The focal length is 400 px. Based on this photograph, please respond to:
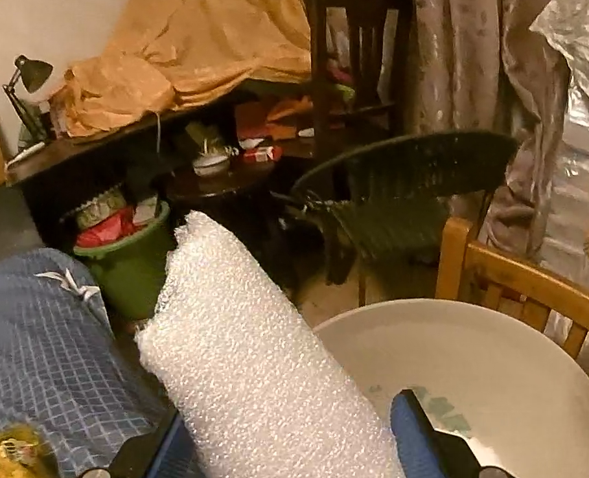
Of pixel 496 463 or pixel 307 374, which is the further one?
pixel 496 463

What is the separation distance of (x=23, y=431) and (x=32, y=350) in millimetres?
146

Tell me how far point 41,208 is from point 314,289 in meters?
0.921

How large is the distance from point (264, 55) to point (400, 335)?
1081 millimetres

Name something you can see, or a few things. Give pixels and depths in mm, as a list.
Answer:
- white bucket (519,396): 273 mm
- white foam sheet roll (266,388): 103 mm

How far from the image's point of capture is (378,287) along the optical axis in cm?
122.5

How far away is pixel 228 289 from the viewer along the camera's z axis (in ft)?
0.385

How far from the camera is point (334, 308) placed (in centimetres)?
118.2

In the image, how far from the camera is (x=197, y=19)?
1.227m

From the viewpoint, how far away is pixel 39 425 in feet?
0.853

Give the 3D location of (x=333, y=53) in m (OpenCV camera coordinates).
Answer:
(0.122, -0.606, 1.187)

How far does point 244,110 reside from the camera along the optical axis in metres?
1.260

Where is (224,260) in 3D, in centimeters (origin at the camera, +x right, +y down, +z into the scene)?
(-2.2, 0.7, 12.3)

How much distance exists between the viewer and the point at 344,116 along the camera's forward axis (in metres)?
1.149

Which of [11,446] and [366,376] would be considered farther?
[366,376]

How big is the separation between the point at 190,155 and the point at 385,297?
781 mm

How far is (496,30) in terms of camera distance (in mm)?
850
